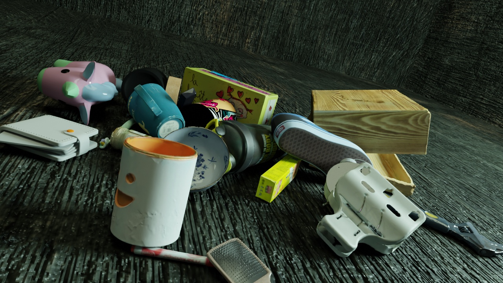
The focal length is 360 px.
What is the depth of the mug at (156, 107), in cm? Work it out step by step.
Edge pixels: (135, 86), (170, 132)
True size parallel to the image plane ~ 11.2 cm
Apparent size = sqrt((170 - 135)**2 + (132 - 86)**2) = 58 px
Depth = focal length * true size / apparent size = 360 * 11.2 / 58 = 69.5 cm
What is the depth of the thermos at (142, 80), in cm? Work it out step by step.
Edge pixels: (121, 93), (166, 76)
True size parallel to the image plane ~ 11.3 cm
Apparent size = sqrt((166 - 121)**2 + (93 - 76)**2) = 48 px
Depth = focal length * true size / apparent size = 360 * 11.3 / 48 = 84.8 cm
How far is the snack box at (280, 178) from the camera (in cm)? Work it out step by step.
Edge pixels: (295, 157), (257, 197)
True size parallel to the image plane ~ 9.7 cm
Apparent size = sqrt((295 - 257)**2 + (197 - 157)**2) = 55 px
Depth = focal length * true size / apparent size = 360 * 9.7 / 55 = 63.5 cm
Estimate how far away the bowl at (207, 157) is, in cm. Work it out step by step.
Edge pixels: (183, 127), (212, 186)
True size parallel to the image plane ~ 10.2 cm
Apparent size = sqrt((212 - 183)**2 + (186 - 127)**2) = 66 px
Depth = focal length * true size / apparent size = 360 * 10.2 / 66 = 55.6 cm
